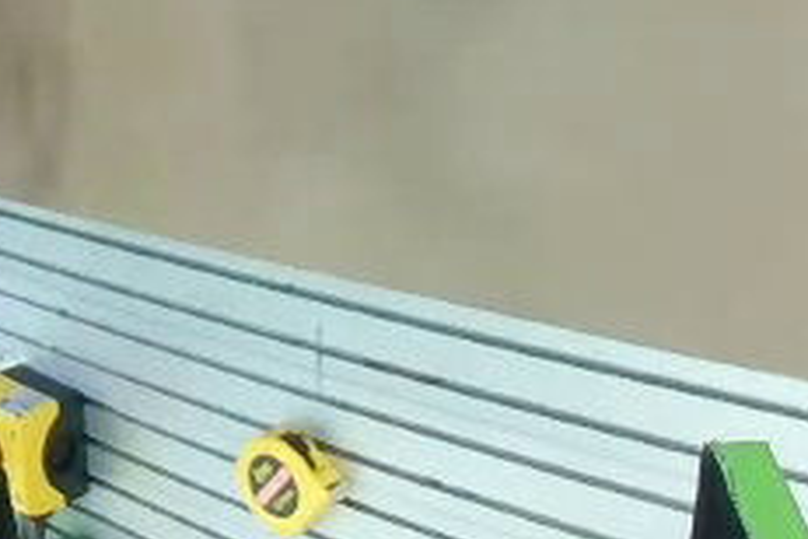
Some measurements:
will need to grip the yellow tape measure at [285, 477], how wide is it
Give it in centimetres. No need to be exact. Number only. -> 6
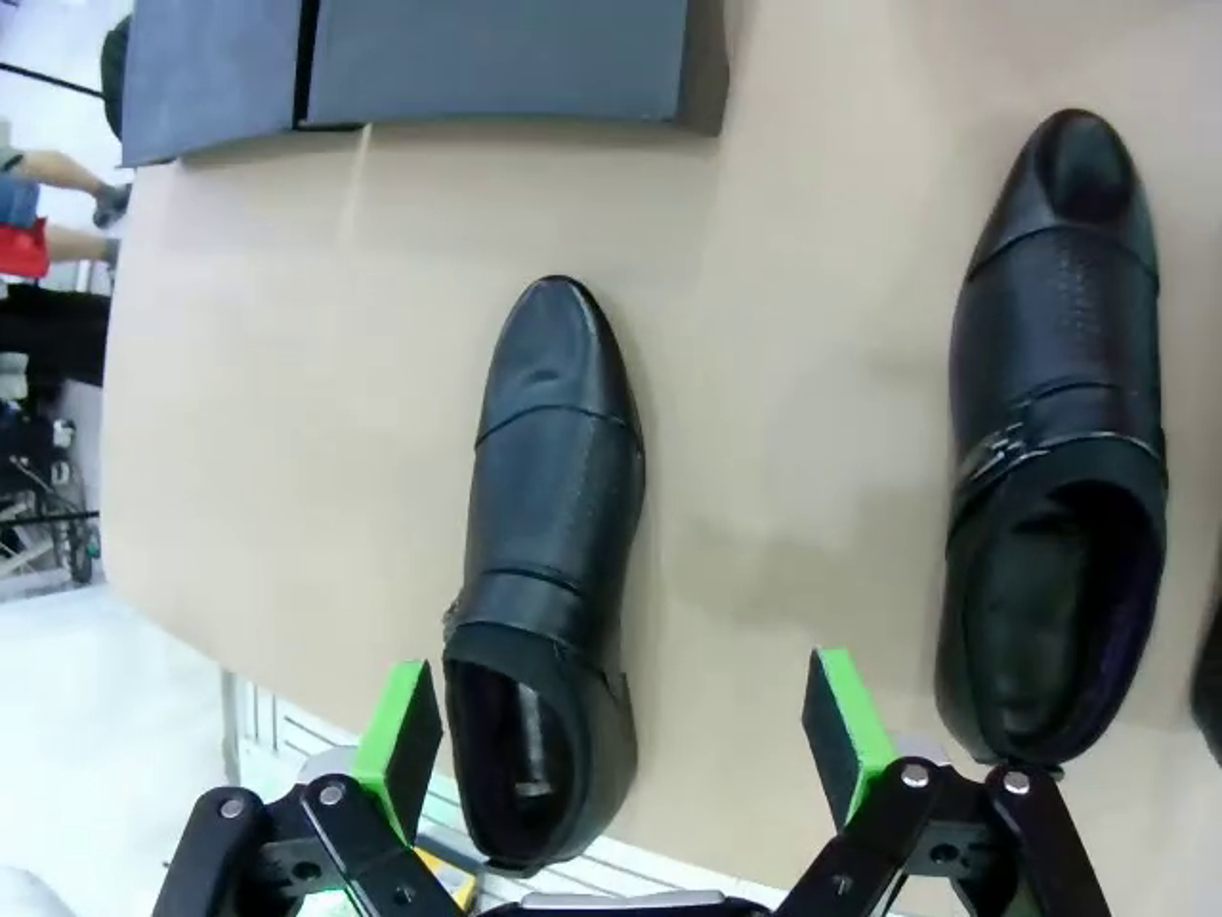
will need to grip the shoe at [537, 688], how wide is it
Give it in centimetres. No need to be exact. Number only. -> 7
